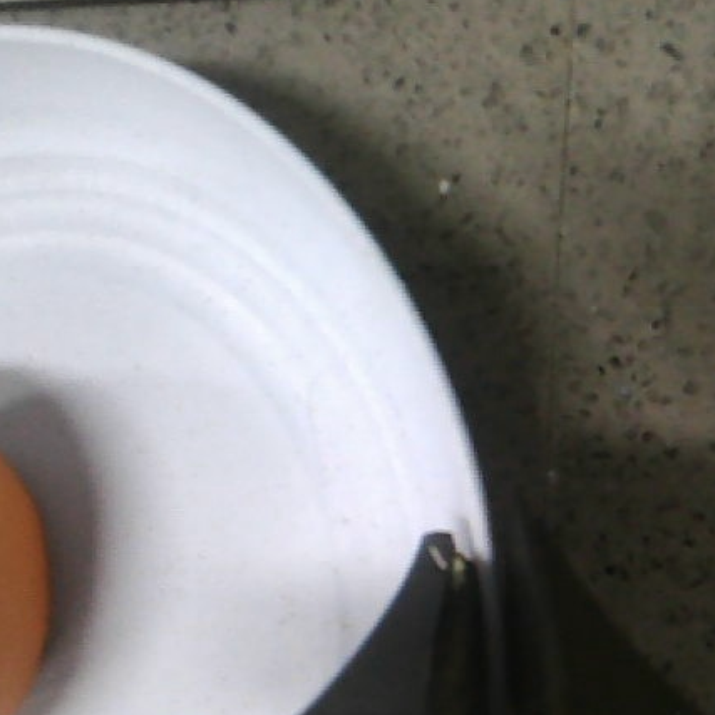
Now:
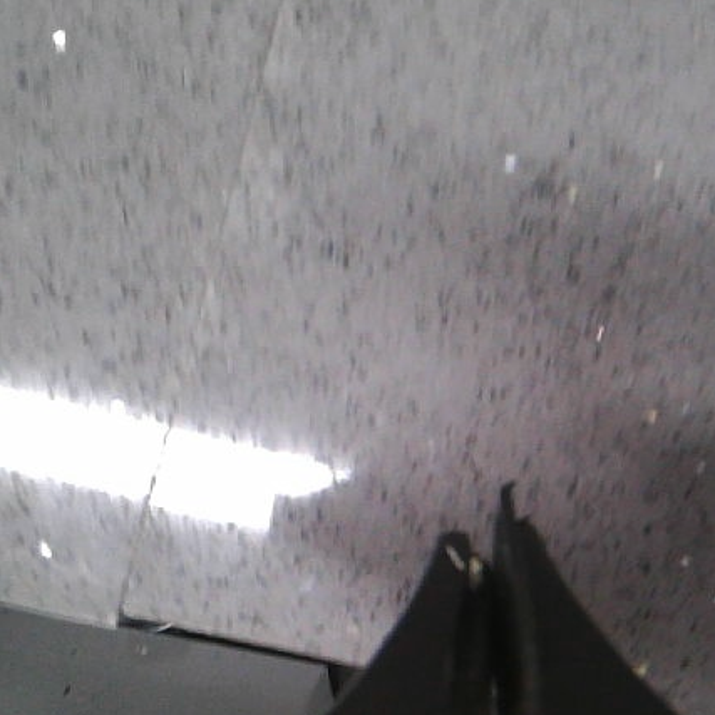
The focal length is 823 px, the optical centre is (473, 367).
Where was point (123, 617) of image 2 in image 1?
out of view
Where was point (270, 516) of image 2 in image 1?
out of view
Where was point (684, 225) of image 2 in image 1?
out of view
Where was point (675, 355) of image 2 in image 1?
out of view
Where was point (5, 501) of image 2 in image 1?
out of view
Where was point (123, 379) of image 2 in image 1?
out of view
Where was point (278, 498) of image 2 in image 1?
out of view
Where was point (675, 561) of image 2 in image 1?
out of view
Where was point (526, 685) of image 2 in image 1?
on the gripper
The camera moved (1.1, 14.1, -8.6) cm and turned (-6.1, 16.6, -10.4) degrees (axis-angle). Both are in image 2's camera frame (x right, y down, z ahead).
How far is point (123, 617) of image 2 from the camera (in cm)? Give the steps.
Same point in image 1: out of view, so can't triangulate
Depth ≈ 22.3 cm
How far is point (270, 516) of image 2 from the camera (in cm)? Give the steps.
Same point in image 1: out of view, so can't triangulate
Depth ≈ 22.5 cm
